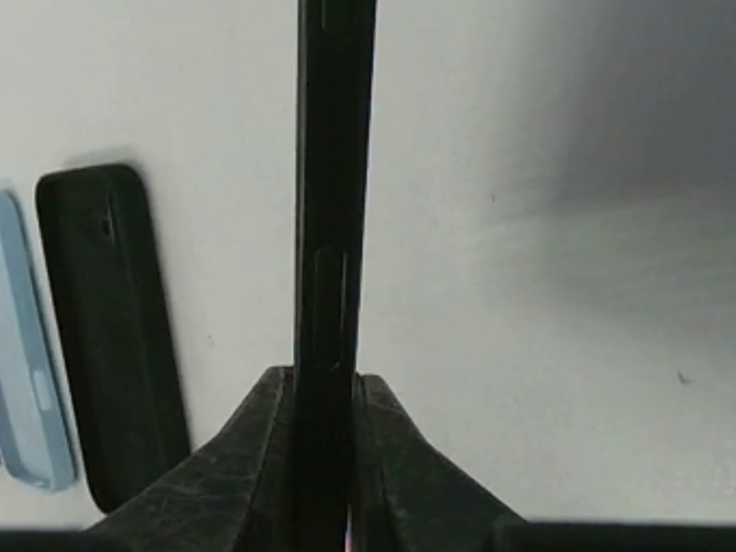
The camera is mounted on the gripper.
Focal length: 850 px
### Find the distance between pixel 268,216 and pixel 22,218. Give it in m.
Approximately 0.19 meters

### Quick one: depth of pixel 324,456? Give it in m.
Approximately 0.12 meters

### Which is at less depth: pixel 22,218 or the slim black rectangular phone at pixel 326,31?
The slim black rectangular phone at pixel 326,31

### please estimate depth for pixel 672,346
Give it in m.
Approximately 0.18 meters

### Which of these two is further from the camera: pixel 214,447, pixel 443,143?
Pixel 443,143

